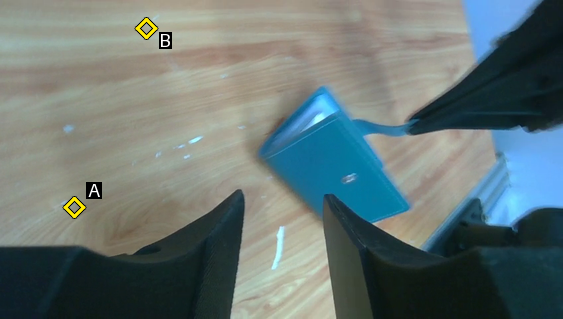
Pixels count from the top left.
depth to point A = 15.3cm.
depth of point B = 18.3cm.
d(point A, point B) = 11.7cm.
